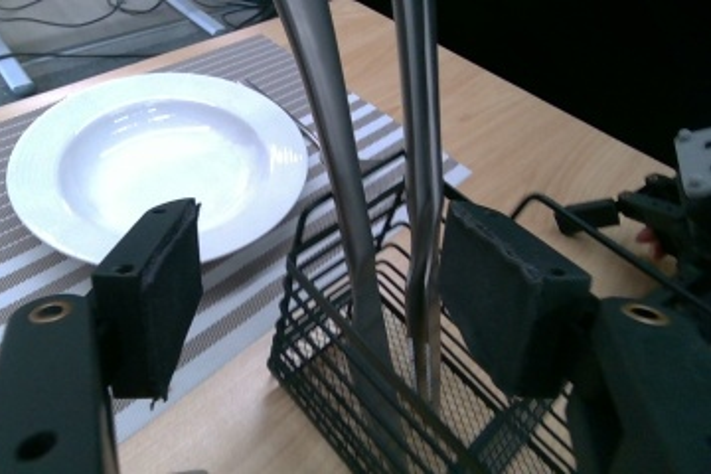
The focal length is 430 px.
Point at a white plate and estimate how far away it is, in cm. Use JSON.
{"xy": [157, 139], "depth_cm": 36.1}
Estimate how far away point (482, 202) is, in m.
0.364
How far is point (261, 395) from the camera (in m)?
0.246
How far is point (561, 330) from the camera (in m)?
0.075
